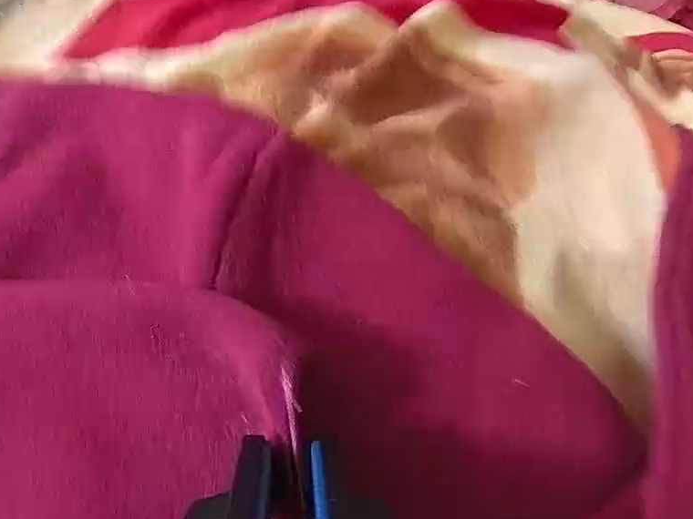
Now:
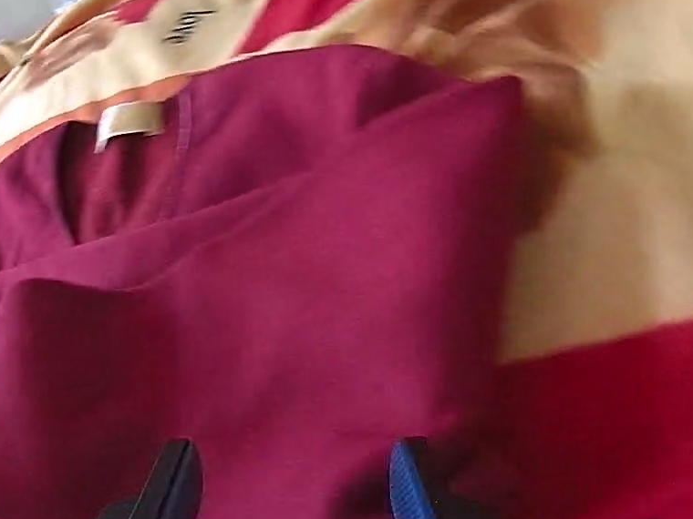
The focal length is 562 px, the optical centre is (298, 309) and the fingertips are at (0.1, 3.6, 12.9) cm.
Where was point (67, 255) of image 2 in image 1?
out of view
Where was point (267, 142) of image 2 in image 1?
[72, 212]
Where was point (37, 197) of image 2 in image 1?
out of view
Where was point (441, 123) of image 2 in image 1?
[337, 247]
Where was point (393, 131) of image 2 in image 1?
[269, 251]
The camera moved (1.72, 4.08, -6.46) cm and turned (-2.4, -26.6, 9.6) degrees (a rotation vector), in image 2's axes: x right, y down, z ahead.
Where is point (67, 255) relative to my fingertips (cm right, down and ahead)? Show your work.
In image 1: out of view, so can't triangulate
Depth ≈ 27.7 cm
Right of the camera ≈ -12.1 cm
Down from the camera ≈ -2.9 cm
Offset = (right, down, depth) - fingertips = (-12.1, -2.9, 27.7) - (0.1, 3.6, 12.9) = (-12.2, -6.5, 14.8) cm
Is that point where the fingertips would close? no
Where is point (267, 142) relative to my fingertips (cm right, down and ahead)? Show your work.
In image 1: (72, 212)
Lens distortion: large, but it mostly cancels out here
Without the rotation = (72, 212) rotated by (2.4, 26.6, -9.6) degrees = (329, 211)
Parallax in y = 211 - 142 = 69 px
Pixels from centre = 211 - 309 = -98 px
Depth = (focal length * move down - pixels from centre * move ahead) / parallax = (562 * 4.08 - (-98) * (-6.46)) / 69 = (2292.96 - 633.08) / 69 = 1659.88 / 69 = 24.1 cm
Right of the camera ≈ -1.4 cm
Down from the camera ≈ -7.4 cm
Offset = (right, down, depth) - fingertips = (-1.4, -7.4, 24.1) - (0.1, 3.6, 12.9) = (-1.5, -11.0, 11.2) cm
Is that point where the fingertips would close? no
